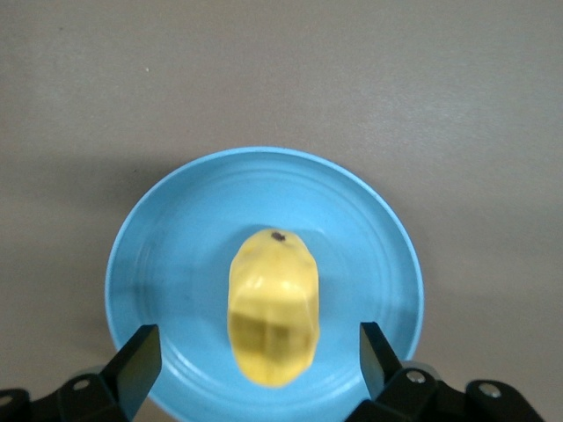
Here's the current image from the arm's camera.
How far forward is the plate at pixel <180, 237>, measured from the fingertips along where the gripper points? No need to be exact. 2 inches
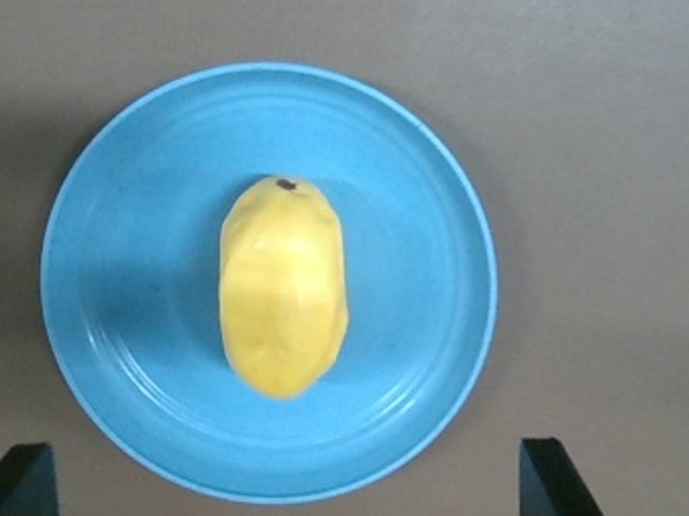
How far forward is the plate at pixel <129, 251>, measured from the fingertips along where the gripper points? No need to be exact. 7 inches
